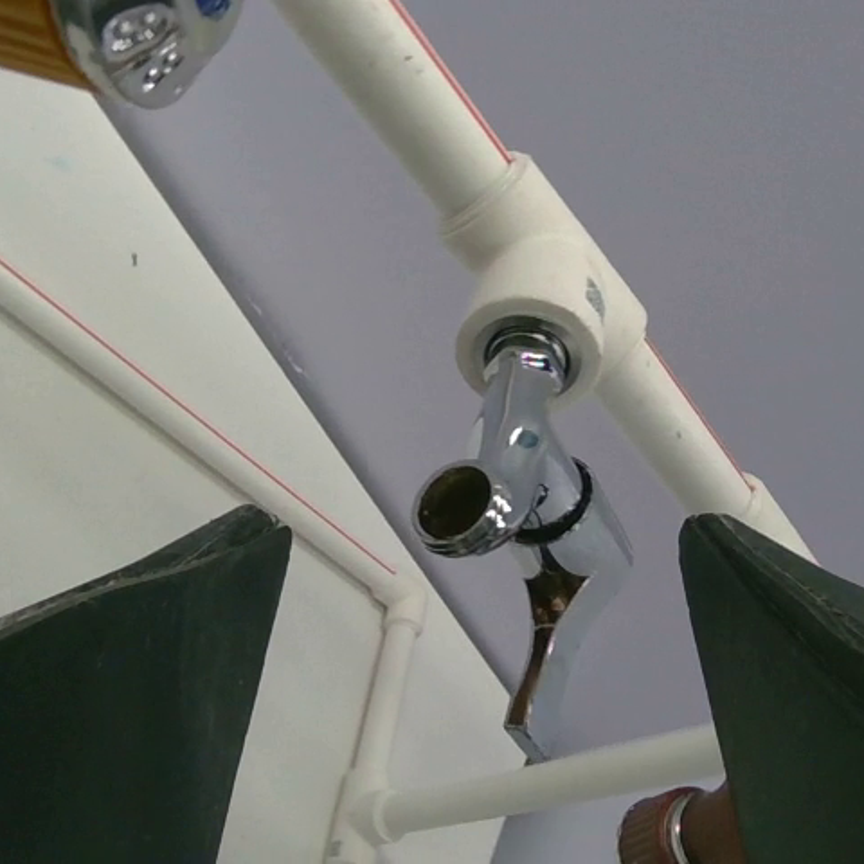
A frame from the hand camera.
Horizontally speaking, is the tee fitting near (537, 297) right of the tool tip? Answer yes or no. yes
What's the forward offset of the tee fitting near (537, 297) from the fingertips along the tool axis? Around 6.1cm to go.
